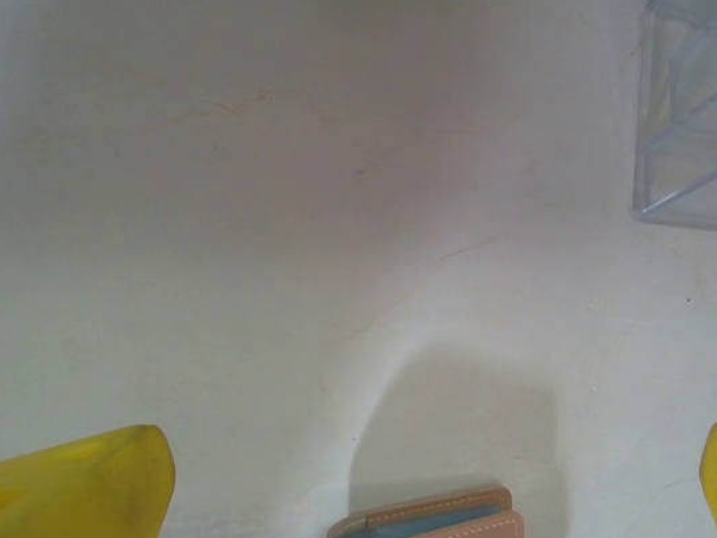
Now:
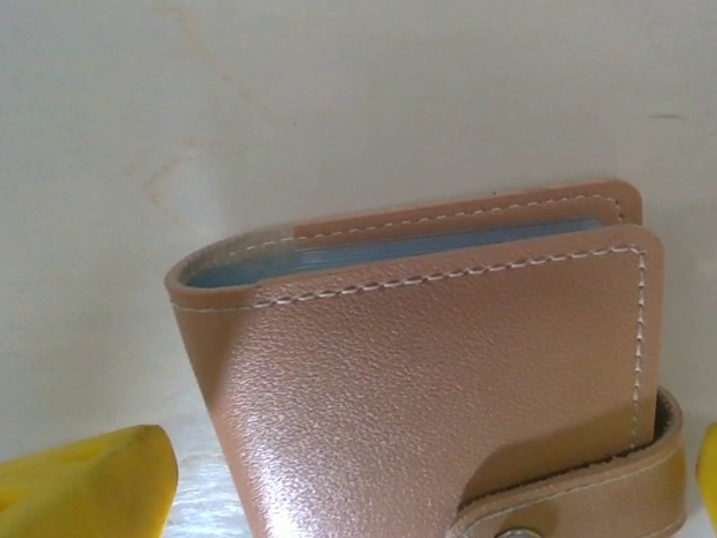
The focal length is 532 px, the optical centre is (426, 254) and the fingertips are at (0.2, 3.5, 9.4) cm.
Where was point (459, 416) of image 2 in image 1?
out of view
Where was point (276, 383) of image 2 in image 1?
out of view
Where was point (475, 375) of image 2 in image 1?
out of view
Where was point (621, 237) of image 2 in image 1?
[508, 516]
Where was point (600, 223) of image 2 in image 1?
[498, 507]
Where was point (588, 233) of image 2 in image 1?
[496, 515]
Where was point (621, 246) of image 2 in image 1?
[509, 520]
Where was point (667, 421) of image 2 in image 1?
out of view
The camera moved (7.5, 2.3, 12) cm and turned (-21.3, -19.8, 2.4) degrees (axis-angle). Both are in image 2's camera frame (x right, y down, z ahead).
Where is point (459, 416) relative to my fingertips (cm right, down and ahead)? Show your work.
In image 1: out of view, so can't triangulate
Depth ≈ 7.9 cm
Right of the camera = (x - centre x) × depth / focal length = (459 - 426) × 7.9 / 532 = 0.5 cm
Down from the camera = (y - centre y) × depth / focal length = (416 - 254) × 7.9 / 532 = 2.4 cm
From the fingertips = (right, down, depth) - fingertips = (0.5, 2.4, 7.9) - (0.2, 3.5, 9.4) = (0.3, -1.1, -1.5) cm
Between the fingers? maybe
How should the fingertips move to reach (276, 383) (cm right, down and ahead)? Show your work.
In image 1: out of view, so can't triangulate
Depth ≈ 7.4 cm
Right of the camera = (x - centre x) × depth / focal length = (276 - 426) × 7.4 / 532 = -2.1 cm
Down from the camera = (y - centre y) × depth / focal length = (383 - 254) × 7.4 / 532 = 1.8 cm
From the fingertips = (right, down, depth) - fingertips = (-2.1, 1.8, 7.4) - (0.2, 3.5, 9.4) = (-2.3, -1.7, -2.0) cm
Between the fingers? no
